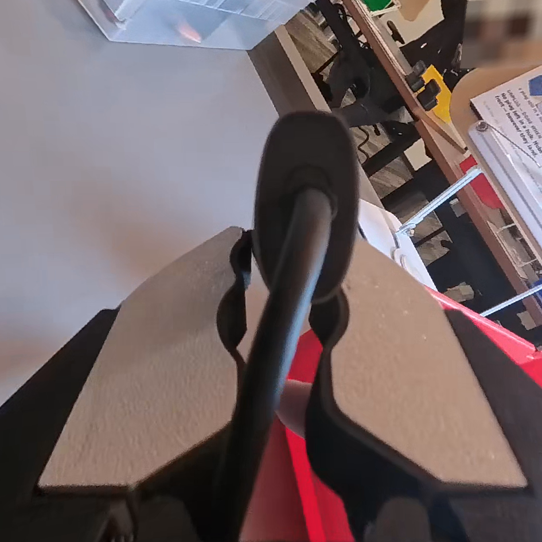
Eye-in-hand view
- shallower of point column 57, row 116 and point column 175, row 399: point column 175, row 399
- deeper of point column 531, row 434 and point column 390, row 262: point column 390, row 262
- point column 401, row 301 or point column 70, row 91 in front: point column 401, row 301
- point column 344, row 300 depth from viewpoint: 9.7 centimetres
